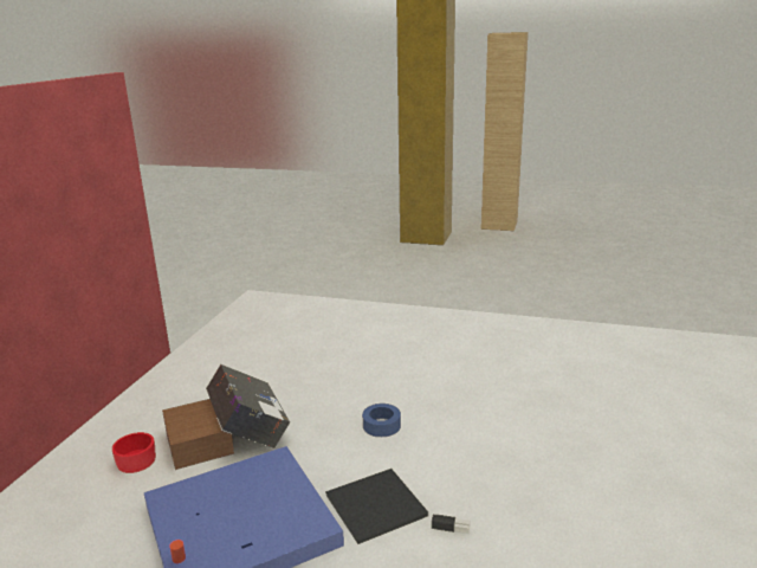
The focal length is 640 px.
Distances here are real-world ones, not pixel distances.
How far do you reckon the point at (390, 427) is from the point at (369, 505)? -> 137 mm.
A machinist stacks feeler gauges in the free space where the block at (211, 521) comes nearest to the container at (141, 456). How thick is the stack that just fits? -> 65 mm.
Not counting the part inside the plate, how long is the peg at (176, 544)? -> 17 mm.
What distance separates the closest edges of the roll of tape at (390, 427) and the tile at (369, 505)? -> 69 mm.
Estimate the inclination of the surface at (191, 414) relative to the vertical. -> 90 degrees.
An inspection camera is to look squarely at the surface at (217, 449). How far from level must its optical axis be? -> 0 degrees.
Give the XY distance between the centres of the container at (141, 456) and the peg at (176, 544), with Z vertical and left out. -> 206 mm.
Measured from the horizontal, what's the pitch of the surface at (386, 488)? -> 0 degrees.
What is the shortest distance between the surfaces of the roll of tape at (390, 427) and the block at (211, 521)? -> 107 mm.
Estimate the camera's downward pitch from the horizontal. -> 22 degrees.
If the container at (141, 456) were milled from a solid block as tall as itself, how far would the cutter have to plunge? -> 23 mm.
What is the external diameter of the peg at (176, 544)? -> 13 mm.
